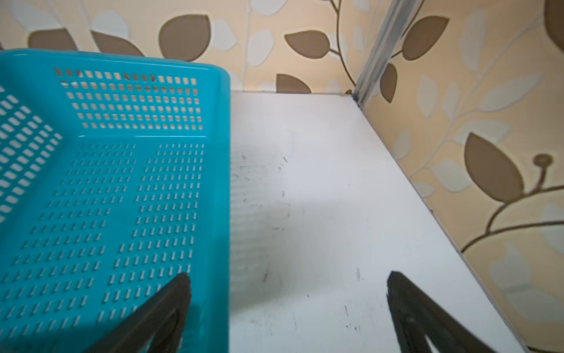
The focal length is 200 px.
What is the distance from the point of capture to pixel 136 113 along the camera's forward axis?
297 mm

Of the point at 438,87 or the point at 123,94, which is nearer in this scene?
the point at 123,94

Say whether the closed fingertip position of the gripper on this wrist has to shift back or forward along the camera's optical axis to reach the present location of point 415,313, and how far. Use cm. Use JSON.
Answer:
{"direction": "back", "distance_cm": 2.6}

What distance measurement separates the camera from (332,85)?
1.751 ft

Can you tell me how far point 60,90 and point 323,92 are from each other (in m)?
0.495

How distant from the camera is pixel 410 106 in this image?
437 mm

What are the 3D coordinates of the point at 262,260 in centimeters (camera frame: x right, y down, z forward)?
(-3.2, 10.0, 23.8)

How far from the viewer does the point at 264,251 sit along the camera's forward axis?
0.244 meters

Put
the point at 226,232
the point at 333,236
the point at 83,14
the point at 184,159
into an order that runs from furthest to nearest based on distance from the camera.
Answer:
the point at 83,14 > the point at 184,159 > the point at 333,236 > the point at 226,232

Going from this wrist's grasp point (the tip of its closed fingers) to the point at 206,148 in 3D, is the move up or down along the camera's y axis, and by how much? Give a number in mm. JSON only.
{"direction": "up", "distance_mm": 86}

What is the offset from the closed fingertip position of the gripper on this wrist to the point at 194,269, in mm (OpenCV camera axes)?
(-104, 51, 124)

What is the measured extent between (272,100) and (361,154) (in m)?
0.223

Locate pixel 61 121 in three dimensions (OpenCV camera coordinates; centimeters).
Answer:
(-31.5, -6.5, 27.3)

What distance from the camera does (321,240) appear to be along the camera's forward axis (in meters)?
0.268

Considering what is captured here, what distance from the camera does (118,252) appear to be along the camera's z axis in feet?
0.718

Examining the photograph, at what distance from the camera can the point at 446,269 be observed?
27.7cm

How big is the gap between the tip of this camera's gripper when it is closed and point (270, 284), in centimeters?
14.7

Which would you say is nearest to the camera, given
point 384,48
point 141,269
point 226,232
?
point 226,232

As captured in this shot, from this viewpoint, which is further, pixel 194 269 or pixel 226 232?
pixel 194 269

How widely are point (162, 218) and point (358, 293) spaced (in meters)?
0.256

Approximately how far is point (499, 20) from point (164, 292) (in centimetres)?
48.4

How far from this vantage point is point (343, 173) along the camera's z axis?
351 mm

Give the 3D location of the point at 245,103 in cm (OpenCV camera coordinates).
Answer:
(-9.4, -13.6, 42.4)

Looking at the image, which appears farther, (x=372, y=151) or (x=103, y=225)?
(x=372, y=151)

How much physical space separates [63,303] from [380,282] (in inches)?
13.18

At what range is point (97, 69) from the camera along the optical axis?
10.13 inches

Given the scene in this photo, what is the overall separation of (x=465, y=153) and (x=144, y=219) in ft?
1.633
